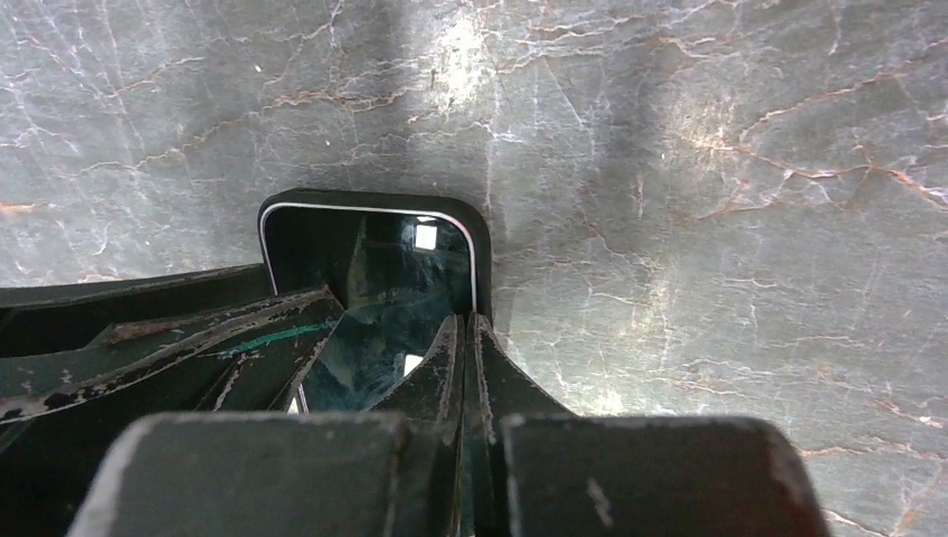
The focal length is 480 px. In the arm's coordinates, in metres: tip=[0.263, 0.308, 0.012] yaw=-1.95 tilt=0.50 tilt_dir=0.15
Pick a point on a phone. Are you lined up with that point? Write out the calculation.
Phone: at (396, 248)
Spot straight below the gripper: (475, 305)
Error right in the picture ≈ -0.021 m
Error up in the picture ≈ 0.023 m
Picture right, in the arm's axes = (cos(yaw), sin(yaw)) = (cos(-1.95), sin(-1.95)) = (-0.370, -0.929)
Picture up, in the arm's axes = (-sin(yaw), cos(yaw)) = (0.929, -0.370)
Move = error right * picture right + error up * picture up = -0.021 * (-0.370, -0.929) + 0.023 * (0.929, -0.370) = (0.029, 0.011) m
Goal = tip + move = (0.263, 0.308) + (0.029, 0.011) = (0.292, 0.319) m
Distance to move = sqrt(0.029^2 + 0.011^2) = 0.031 m
Lined up (within 0.02 m)? 0.031 >= 0.02, so no
